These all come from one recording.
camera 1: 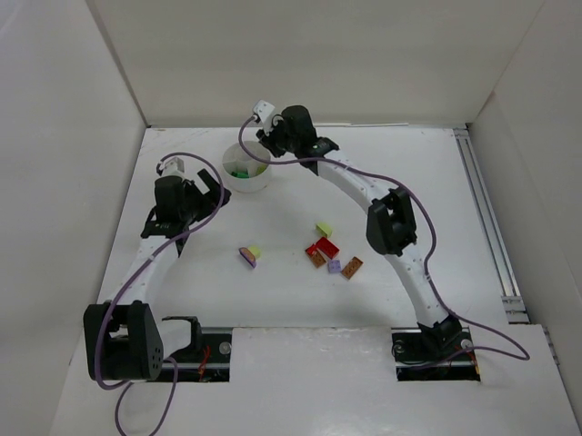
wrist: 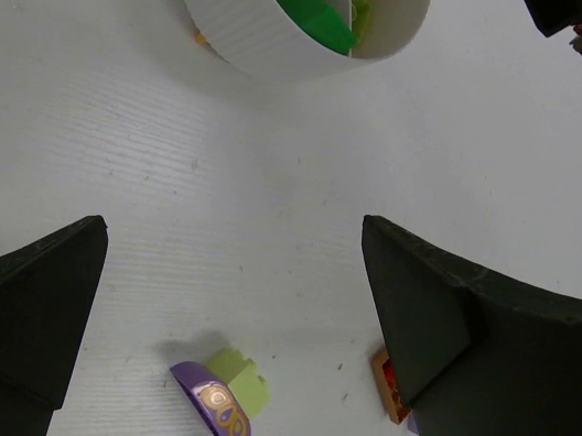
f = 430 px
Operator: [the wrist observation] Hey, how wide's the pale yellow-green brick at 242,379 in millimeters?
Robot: about 21 millimetres
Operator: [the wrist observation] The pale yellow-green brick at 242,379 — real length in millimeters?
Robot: about 44 millimetres
